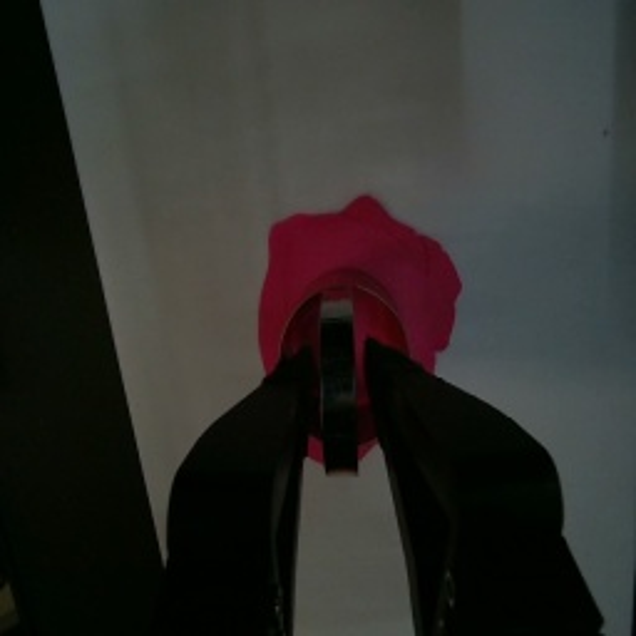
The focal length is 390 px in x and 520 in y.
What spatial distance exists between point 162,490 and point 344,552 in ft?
0.390

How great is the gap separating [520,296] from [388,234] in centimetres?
7.5

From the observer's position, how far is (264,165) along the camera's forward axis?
200mm

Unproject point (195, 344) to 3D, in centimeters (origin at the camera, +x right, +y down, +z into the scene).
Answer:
(-6.9, 1.1, 22.3)

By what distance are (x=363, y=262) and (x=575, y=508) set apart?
17.0 cm

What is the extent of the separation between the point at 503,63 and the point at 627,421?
163 mm

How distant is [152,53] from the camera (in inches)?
7.54

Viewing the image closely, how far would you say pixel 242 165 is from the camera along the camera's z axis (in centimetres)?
20.0

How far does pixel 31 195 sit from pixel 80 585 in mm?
196

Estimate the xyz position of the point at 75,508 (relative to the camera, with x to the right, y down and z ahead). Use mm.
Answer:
(-157, 93, 252)

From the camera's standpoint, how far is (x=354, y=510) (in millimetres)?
240

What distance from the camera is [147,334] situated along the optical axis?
0.224 metres

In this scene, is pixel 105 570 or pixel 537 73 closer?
pixel 537 73

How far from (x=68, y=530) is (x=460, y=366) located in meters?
0.263

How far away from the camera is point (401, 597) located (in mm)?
251

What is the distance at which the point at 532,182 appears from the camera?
19.3 centimetres

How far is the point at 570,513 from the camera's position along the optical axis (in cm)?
23.1

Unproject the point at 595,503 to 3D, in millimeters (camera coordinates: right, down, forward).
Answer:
(166, 82, 229)

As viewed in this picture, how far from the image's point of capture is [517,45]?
0.594 feet
